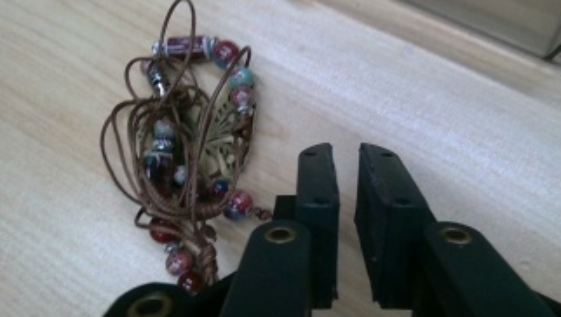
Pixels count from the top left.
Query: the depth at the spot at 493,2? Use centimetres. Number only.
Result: 12
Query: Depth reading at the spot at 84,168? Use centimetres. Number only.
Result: 14
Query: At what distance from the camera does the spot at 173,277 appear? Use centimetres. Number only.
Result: 12
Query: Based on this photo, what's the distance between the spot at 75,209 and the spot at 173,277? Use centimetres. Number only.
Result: 4
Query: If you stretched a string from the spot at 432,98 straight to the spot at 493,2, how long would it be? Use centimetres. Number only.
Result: 4
